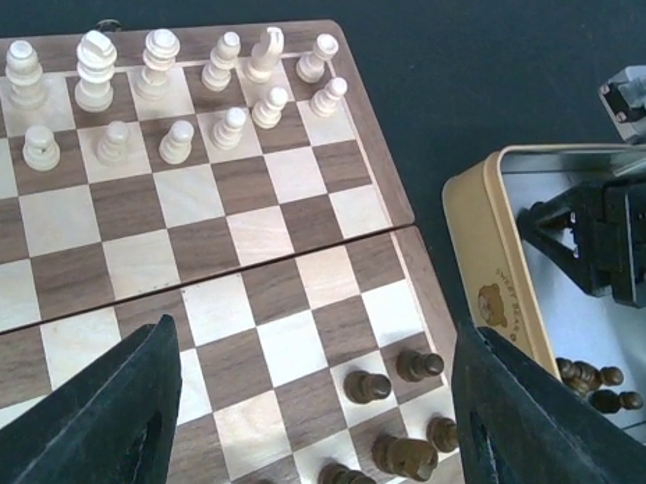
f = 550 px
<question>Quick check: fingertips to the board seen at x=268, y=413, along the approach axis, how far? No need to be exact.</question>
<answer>About 11 cm.</answer>
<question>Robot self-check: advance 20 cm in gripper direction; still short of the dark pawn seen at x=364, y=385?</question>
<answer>No.</answer>
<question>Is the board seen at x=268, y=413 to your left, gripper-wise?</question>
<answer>Yes.</answer>
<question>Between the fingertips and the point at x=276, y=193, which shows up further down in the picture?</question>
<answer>The fingertips.</answer>
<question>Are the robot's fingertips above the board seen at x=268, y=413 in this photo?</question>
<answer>Yes.</answer>
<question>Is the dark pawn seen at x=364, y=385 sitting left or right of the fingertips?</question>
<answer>Right.</answer>
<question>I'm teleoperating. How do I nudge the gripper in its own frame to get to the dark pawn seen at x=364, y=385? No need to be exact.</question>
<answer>2 cm right, 13 cm down and 12 cm forward.</answer>
